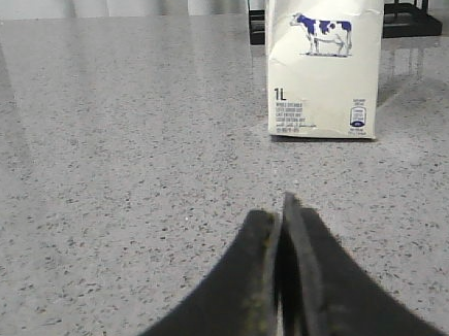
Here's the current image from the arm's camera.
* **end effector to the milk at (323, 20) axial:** 0.22 m
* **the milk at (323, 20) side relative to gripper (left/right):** right
